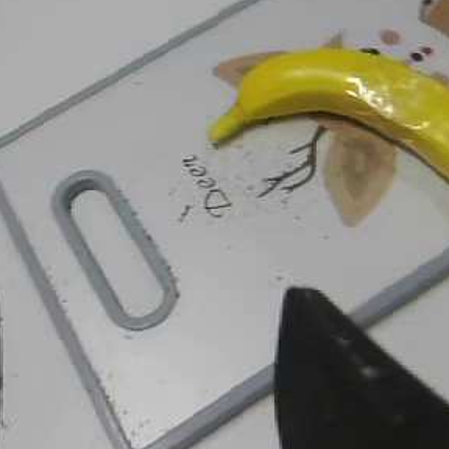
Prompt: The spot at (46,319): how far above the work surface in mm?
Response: 0 mm.

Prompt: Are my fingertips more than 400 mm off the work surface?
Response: No.

